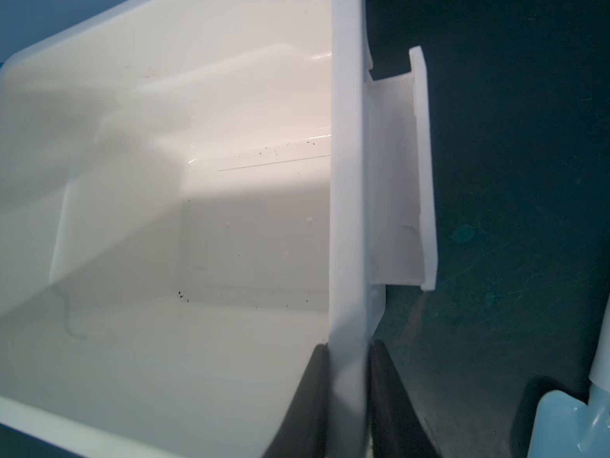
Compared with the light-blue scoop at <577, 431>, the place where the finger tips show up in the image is higher.
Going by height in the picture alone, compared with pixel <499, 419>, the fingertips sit higher.
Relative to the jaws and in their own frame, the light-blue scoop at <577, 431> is 0.17 metres right, 0.13 metres down and 0.04 metres forward.
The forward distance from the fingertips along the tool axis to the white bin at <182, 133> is 0.28 metres.
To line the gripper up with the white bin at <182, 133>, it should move 0.20 metres left and 0.01 metres up.
